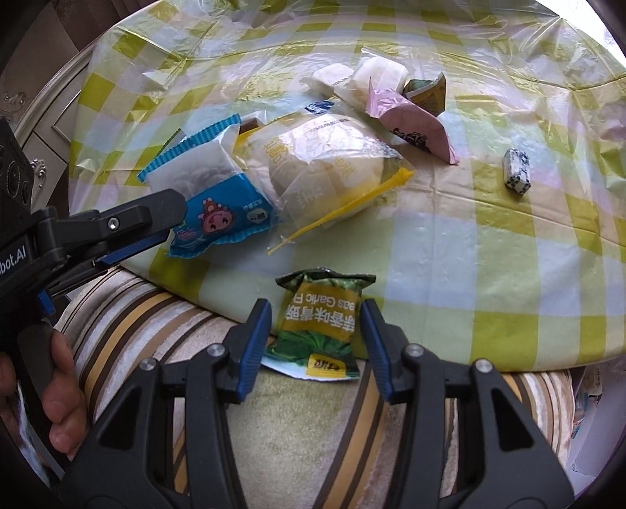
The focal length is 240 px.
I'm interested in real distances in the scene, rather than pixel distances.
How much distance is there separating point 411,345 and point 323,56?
1.020ft

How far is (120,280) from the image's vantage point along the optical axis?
0.522ft

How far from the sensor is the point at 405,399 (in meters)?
0.06

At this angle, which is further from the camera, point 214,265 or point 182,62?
point 182,62

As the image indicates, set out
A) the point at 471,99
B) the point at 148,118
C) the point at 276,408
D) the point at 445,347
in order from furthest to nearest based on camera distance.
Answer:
the point at 148,118, the point at 471,99, the point at 445,347, the point at 276,408

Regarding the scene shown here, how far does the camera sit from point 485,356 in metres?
0.10

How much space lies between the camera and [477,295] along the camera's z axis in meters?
0.12

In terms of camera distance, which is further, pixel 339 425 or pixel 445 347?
pixel 445 347

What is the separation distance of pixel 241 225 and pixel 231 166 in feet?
0.12

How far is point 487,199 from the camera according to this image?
5.35 inches

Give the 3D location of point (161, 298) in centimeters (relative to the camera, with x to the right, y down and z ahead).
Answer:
(-11.5, 4.0, 15.0)

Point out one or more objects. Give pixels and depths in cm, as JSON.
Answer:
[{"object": "striped cushion", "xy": [294, 431], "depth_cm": 8.1}, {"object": "green-and-yellow foil garlic pea packet", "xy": [319, 325], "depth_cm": 11.0}]

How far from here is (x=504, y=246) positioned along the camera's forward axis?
123 millimetres

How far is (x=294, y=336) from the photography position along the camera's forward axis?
0.11 m

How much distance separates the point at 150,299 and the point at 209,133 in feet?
0.41

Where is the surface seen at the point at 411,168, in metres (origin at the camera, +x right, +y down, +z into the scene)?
(0.053, -0.042, 0.123)

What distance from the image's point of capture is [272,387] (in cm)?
9.9

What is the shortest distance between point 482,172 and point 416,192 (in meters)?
0.06
